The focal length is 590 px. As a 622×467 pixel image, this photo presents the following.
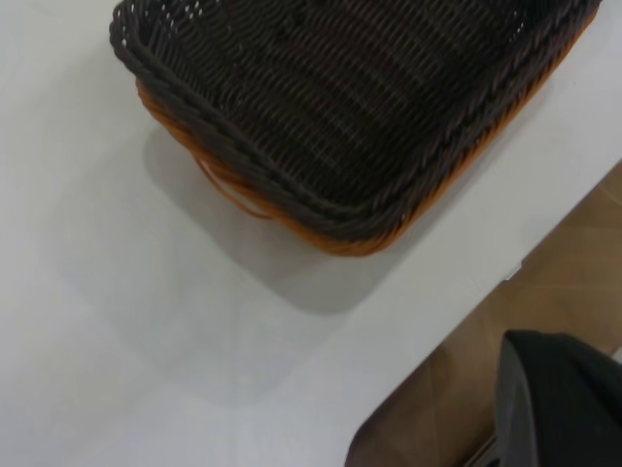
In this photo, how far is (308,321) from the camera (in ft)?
1.451

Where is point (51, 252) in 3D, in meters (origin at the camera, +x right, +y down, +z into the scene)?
(-0.203, 0.009, 0.458)

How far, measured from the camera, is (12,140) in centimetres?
47.9

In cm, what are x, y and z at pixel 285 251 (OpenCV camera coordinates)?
(-2.5, 0.8, 46.0)

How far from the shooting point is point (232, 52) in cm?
46.3

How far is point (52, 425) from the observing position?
0.425 meters

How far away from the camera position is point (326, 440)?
16.45 inches

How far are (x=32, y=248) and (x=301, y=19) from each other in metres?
0.277

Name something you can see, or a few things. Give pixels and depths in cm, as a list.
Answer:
- brown floor [543,282]: 138.2 cm
- brown basket [335,241]: 33.8 cm
- black basket [368,88]: 47.2 cm

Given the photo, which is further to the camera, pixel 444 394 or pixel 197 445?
pixel 444 394

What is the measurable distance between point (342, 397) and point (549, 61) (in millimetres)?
264

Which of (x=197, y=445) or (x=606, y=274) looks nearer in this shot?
(x=197, y=445)

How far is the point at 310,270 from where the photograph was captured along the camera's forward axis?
454 millimetres

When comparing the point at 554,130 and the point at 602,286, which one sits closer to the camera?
the point at 554,130

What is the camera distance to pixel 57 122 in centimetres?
48.6

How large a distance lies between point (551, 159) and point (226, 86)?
0.870 ft

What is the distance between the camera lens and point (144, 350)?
443 mm

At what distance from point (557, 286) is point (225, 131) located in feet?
3.986
